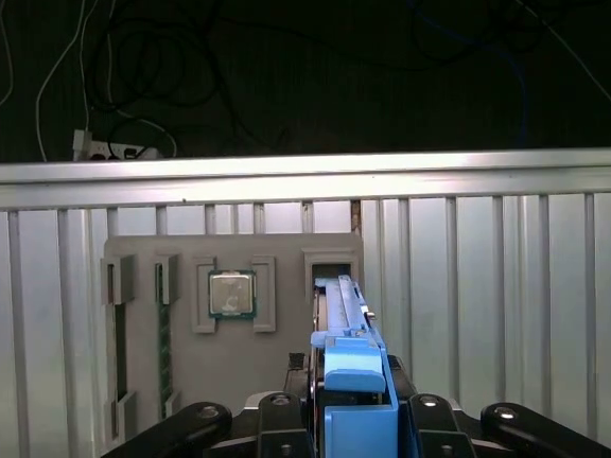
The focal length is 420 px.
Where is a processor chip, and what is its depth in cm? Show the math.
Pixel: (230, 294)
Endpoints: (208, 294), (255, 294)
Span in the image = 255 - 208 = 47 px
True span ≈ 3.6 cm
Distance = focal length × true span / span in the image = 420 × 3.6 / 47 = 32.2 cm
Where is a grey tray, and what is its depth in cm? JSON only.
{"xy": [238, 374], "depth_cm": 33.7}
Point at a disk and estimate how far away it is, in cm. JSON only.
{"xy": [339, 304], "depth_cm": 20.6}
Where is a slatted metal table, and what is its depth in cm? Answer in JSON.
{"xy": [511, 300], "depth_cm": 35.4}
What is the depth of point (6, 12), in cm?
116.2
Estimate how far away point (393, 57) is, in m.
1.17
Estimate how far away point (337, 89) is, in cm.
116.9
